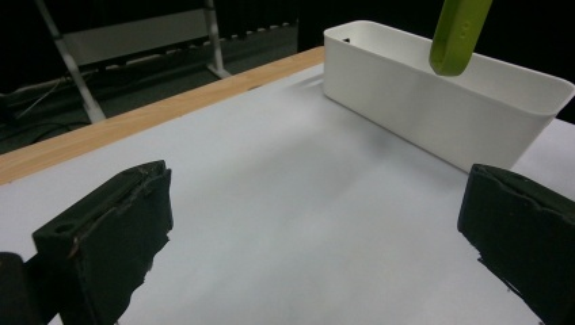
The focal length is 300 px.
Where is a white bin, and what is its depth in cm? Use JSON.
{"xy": [440, 102], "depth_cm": 31.4}
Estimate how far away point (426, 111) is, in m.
0.332
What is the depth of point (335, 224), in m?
0.281
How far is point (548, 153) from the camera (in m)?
0.363
